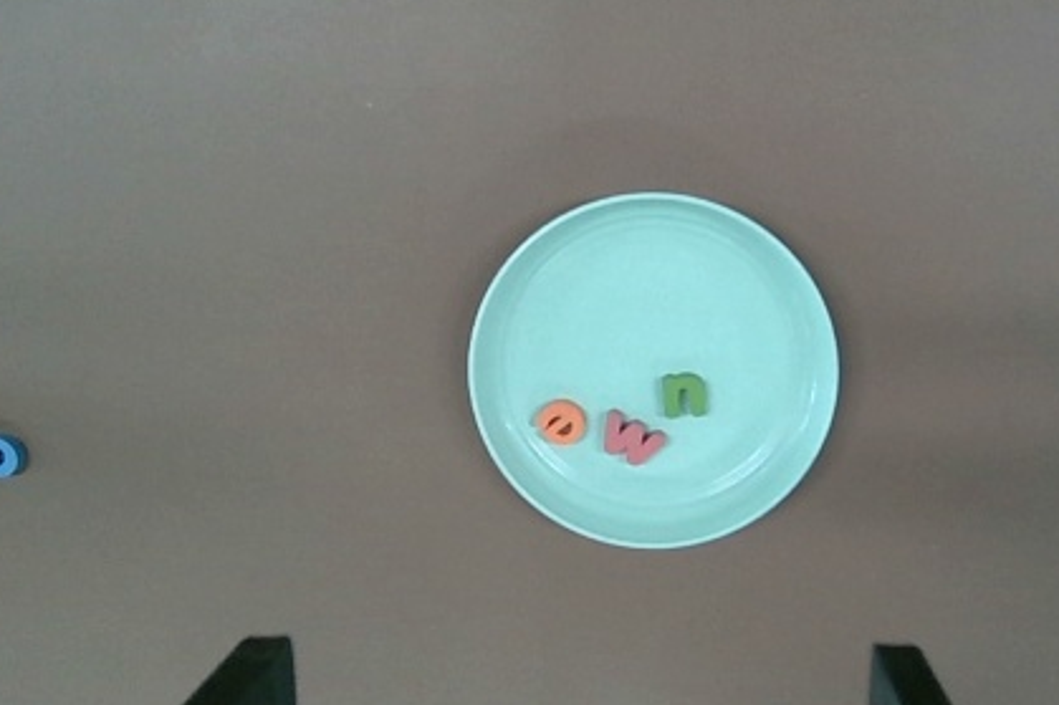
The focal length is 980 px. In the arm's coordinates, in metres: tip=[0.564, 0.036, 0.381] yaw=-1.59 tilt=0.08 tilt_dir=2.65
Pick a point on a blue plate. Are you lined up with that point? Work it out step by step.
Blue plate: pixel (635, 291)
Where the gripper would land: (654, 292)
Error right in the picture ≈ -0.010 m
Error up in the picture ≈ 0.000 m
Picture right, in the arm's axes = (cos(yaw), sin(yaw)) = (cos(-1.59), sin(-1.59)) = (-0.019, -1.000)
Picture up, in the arm's axes = (-sin(yaw), cos(yaw)) = (1.000, -0.019)
Move = error right * picture right + error up * picture up = -0.010 * (-0.019, -1.000) + 0.000 * (1.000, -0.019) = (0.000, 0.010) m
Goal = tip + move = (0.564, 0.036) + (0.000, 0.010) = (0.564, 0.046) m
Length of the move = sqrt(0.000^2 + 0.010^2) = 0.010 m
Lined up (within 0.02 m)? 0.010 < 0.02, so yes
